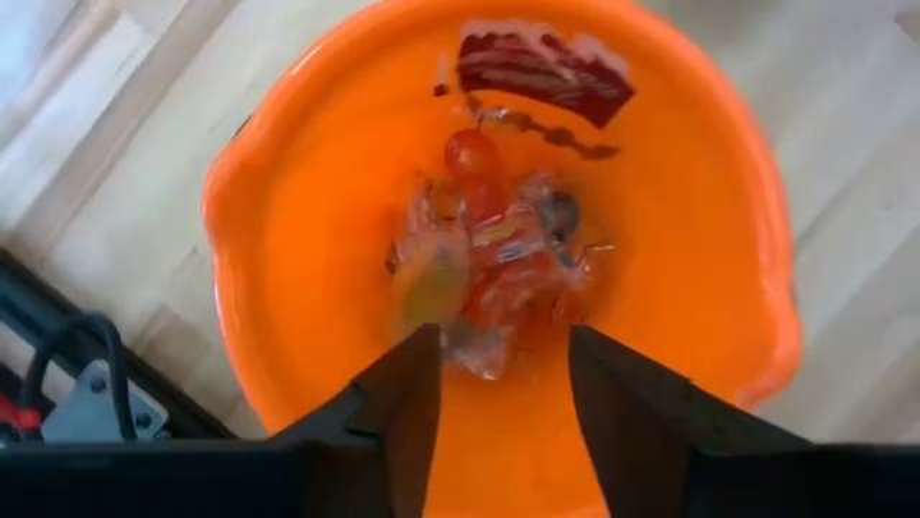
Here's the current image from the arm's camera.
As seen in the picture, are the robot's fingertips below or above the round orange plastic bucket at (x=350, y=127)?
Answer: The robot's fingertips appear below the round orange plastic bucket at (x=350, y=127) in the picture.
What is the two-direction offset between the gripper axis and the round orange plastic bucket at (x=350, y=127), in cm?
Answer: The in-plane displacement from the gripper axis to the round orange plastic bucket at (x=350, y=127) amounts to 4.9 centimeters to the left and 4.5 centimeters up.
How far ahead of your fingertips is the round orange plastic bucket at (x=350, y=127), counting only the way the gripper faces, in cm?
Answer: Around 6.7 centimeters forward.
